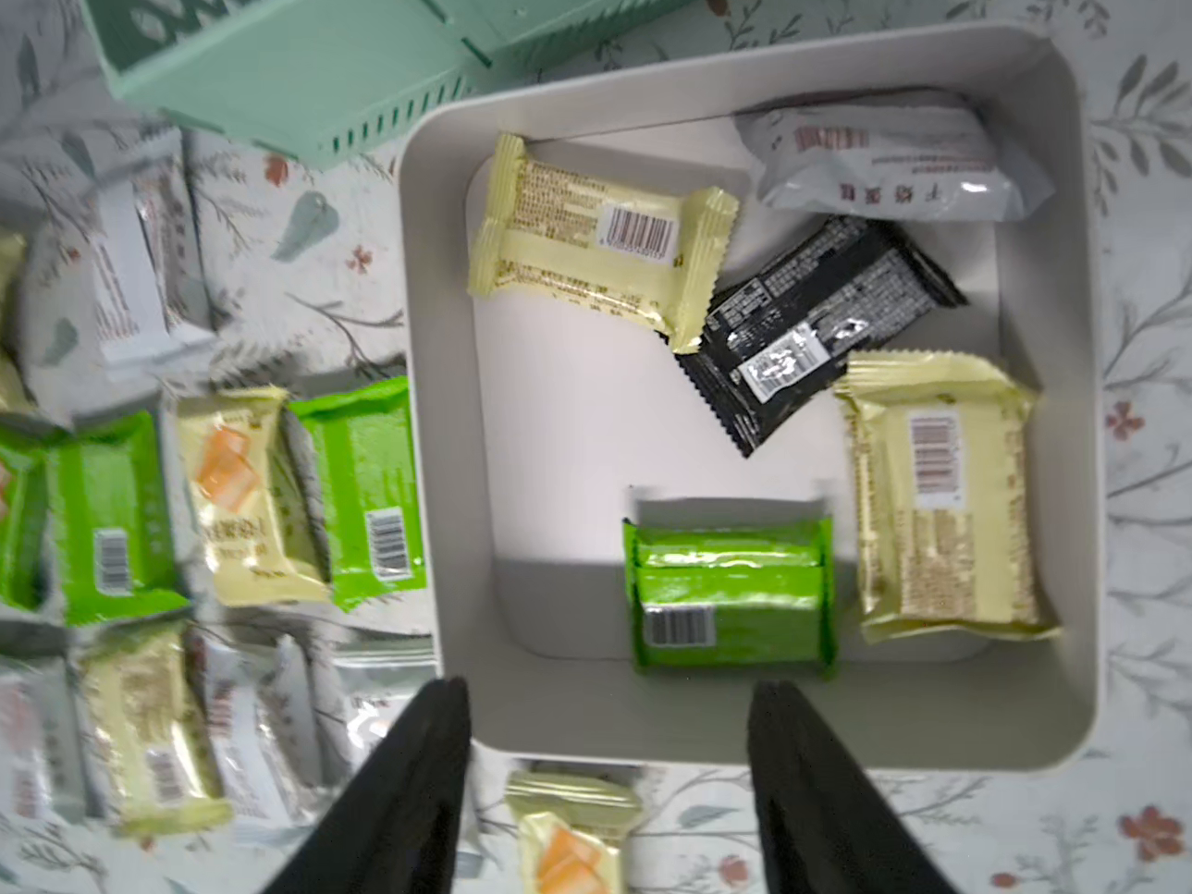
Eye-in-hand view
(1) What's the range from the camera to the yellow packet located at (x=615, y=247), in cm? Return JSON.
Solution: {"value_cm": 21.3}
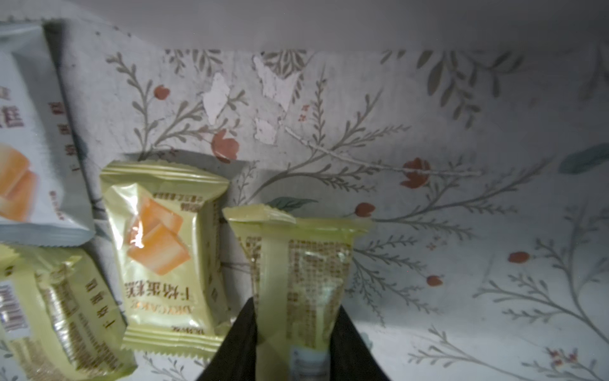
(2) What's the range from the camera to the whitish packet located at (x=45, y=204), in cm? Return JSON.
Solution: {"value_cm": 8.9}
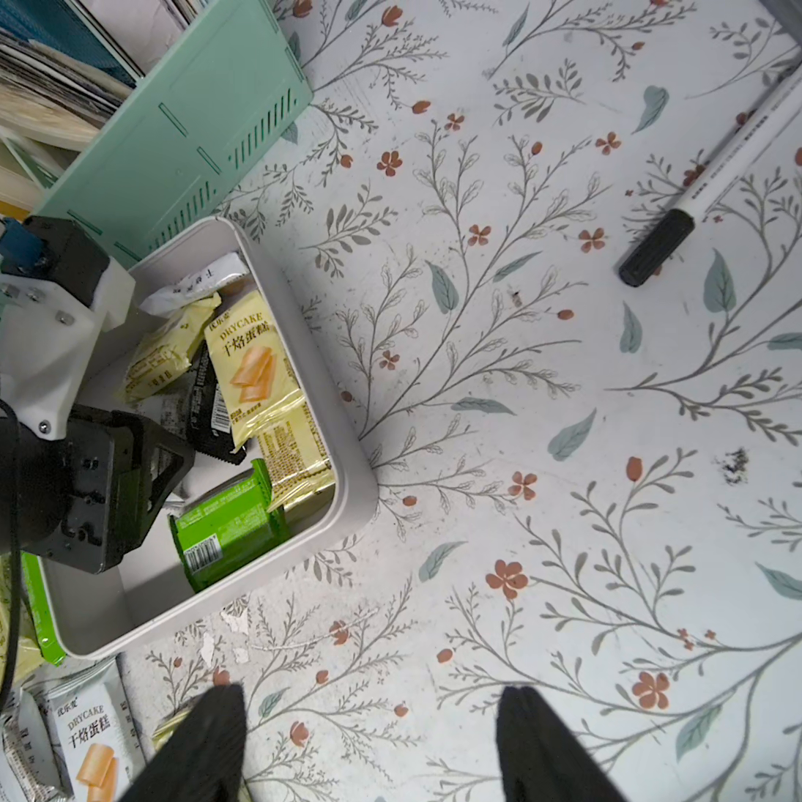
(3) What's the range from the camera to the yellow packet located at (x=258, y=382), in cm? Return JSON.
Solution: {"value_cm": 27.0}
